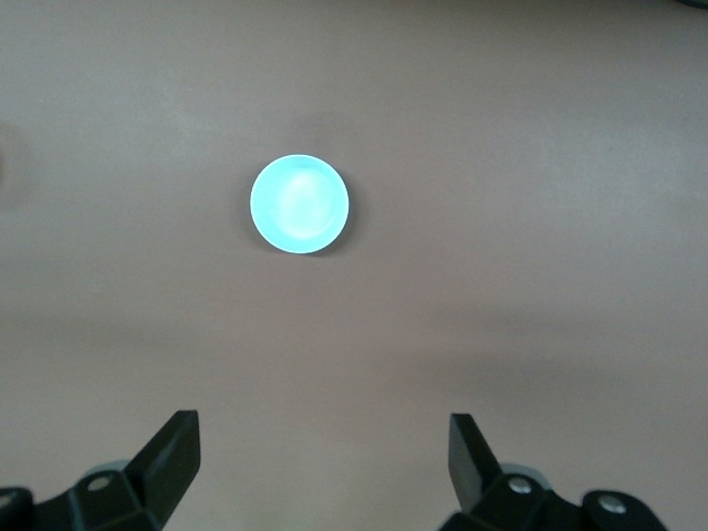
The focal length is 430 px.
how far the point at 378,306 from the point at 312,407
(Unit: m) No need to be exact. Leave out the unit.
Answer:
0.18
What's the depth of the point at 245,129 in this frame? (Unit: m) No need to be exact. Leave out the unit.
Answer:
0.55
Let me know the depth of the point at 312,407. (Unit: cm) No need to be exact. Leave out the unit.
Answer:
61
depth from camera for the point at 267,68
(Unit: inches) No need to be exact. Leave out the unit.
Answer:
21
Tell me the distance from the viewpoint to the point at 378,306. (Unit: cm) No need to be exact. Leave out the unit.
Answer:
59
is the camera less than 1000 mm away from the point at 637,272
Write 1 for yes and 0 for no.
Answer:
1
